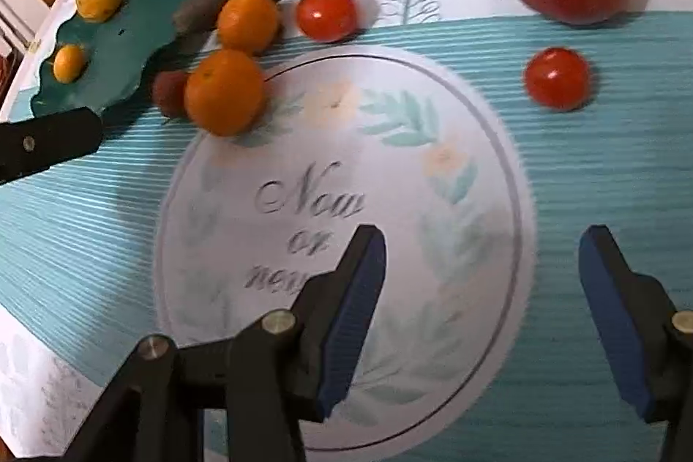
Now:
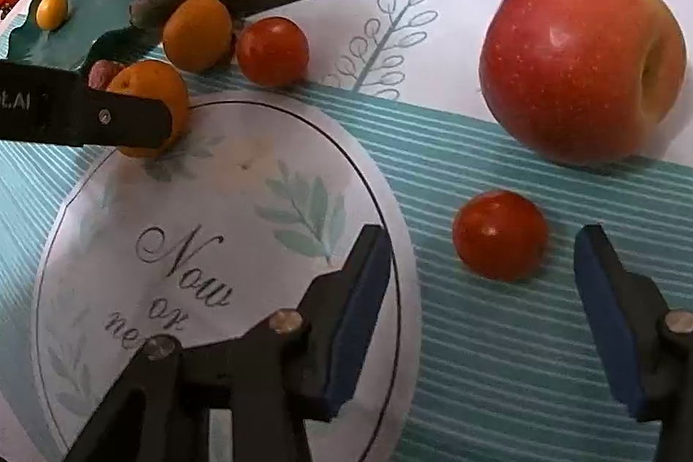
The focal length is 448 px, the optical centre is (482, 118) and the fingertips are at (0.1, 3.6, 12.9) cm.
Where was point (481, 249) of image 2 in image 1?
[550, 89]
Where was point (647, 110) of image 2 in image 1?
out of view
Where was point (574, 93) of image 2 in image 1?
out of view
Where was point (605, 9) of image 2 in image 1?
out of view
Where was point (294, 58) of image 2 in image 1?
[350, 12]
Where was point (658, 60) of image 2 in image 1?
out of view
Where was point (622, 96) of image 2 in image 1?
out of view
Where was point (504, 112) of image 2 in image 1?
[533, 2]
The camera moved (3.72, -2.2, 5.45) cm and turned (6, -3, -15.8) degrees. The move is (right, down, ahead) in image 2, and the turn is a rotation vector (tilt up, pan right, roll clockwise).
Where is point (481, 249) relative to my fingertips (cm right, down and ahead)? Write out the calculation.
In image 1: (550, 89)
Lens distortion: small
Corrected for the turn = (550, 89) rotated by (-6, 3, 15.8) degrees = (573, 158)
Parallax in x = 573 - 481 = 92 px
Pixels from centre = 573 - 482 = 91 px
Depth = (focal length * move right - pixels from centre * move ahead) / parallax = (448 * 3.72 - 91 * 5.45) / 92 = (1666.56 - 495.95) / 92 = 1170.61 / 92 = 12.7 cm
Right of the camera = (x - centre x) * depth / focal length = (481 - 482) * 12.7 / 448 = 0.0 cm
Down from the camera = (y - centre y) * depth / focal length = (249 - 118) * 12.7 / 448 = 3.7 cm
Offset = (right, down, depth) - fingertips = (0.0, 3.7, 12.7) - (0.1, 3.6, 12.9) = (-0.1, 0.1, -0.2) cm
Would the fingertips close on that exact spot? yes
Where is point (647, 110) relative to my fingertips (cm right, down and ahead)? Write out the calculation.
In image 1: out of view, so can't triangulate
Depth: about 12.8 cm
Right of the camera: about 4.9 cm
Down from the camera: about -0.2 cm
Offset = (right, down, depth) - fingertips = (4.9, -0.2, 12.8) - (0.1, 3.6, 12.9) = (4.8, -3.8, -0.1) cm
Would the fingertips close on that exact spot? no
